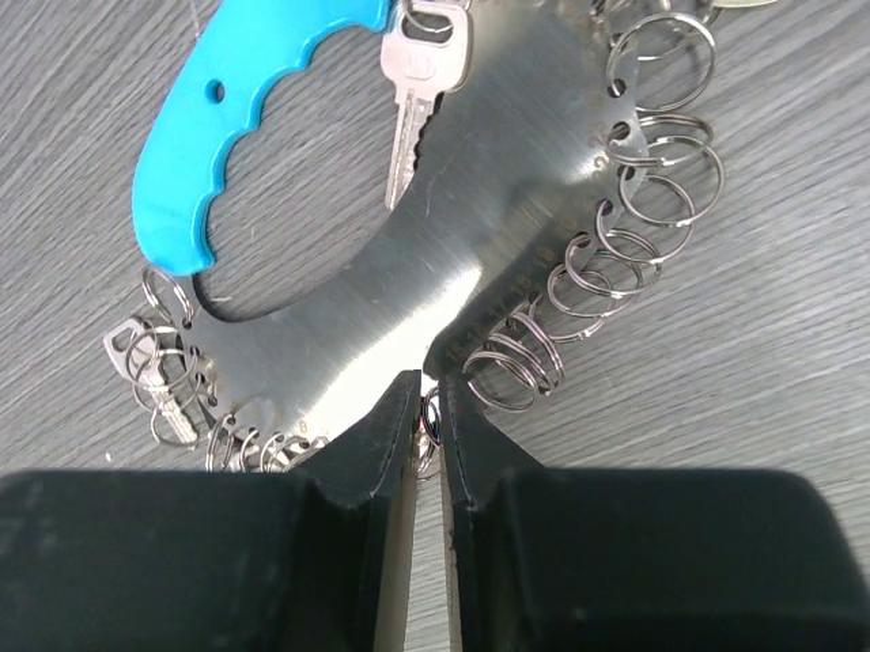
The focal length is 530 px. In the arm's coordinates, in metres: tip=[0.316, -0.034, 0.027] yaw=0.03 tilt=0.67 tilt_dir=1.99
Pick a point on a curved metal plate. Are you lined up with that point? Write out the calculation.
Curved metal plate: pixel (514, 170)
Spot straight below the gripper: (442, 372)
Error right in the picture ≈ 0.020 m
Error up in the picture ≈ 0.059 m
Picture right, in the arm's axes = (cos(yaw), sin(yaw)) = (cos(0.03), sin(0.03)) = (1.000, 0.030)
Picture up, in the arm's axes = (-sin(yaw), cos(yaw)) = (-0.030, 1.000)
Move = error right × picture right + error up × picture up = 0.020 × (1.000, 0.030) + 0.059 × (-0.030, 1.000) = (0.018, 0.060) m
Target = tip + move = (0.316, -0.034) + (0.018, 0.060) = (0.334, 0.026) m
Length of the move = √(0.018² + 0.060²) = 0.063 m
Lined up (within 0.02 m)? 0.063 ≥ 0.02, so no
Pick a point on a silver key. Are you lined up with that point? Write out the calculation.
Silver key: pixel (424, 68)
Spot straight below the gripper: (442, 372)
Error right in the picture ≈ -0.003 m
Error up in the picture ≈ 0.084 m
Picture right, in the arm's axes = (cos(yaw), sin(yaw)) = (cos(0.03), sin(0.03)) = (1.000, 0.030)
Picture up, in the arm's axes = (-sin(yaw), cos(yaw)) = (-0.030, 1.000)
Move = error right × picture right + error up × picture up = -0.003 × (1.000, 0.030) + 0.084 × (-0.030, 1.000) = (-0.006, 0.084) m
Target = tip + move = (0.316, -0.034) + (-0.006, 0.084) = (0.310, 0.050) m
Length of the move = √((-0.006)² + 0.084²) = 0.084 m
Lined up (within 0.02 m)? 0.084 ≥ 0.02, so no
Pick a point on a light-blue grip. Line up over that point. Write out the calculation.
Light-blue grip: pixel (254, 41)
Spot straight below the gripper: (442, 372)
Error right in the picture ≈ -0.051 m
Error up in the picture ≈ 0.094 m
Picture right, in the arm's axes = (cos(yaw), sin(yaw)) = (cos(0.03), sin(0.03)) = (1.000, 0.030)
Picture up, in the arm's axes = (-sin(yaw), cos(yaw)) = (-0.030, 1.000)
Move = error right × picture right + error up × picture up = -0.051 × (1.000, 0.030) + 0.094 × (-0.030, 1.000) = (-0.054, 0.092) m
Target = tip + move = (0.316, -0.034) + (-0.054, 0.092) = (0.262, 0.058) m
Length of the move = √((-0.054)² + 0.092²) = 0.107 m
Lined up already (within 0.02 m)? 0.107 ≥ 0.02, so no
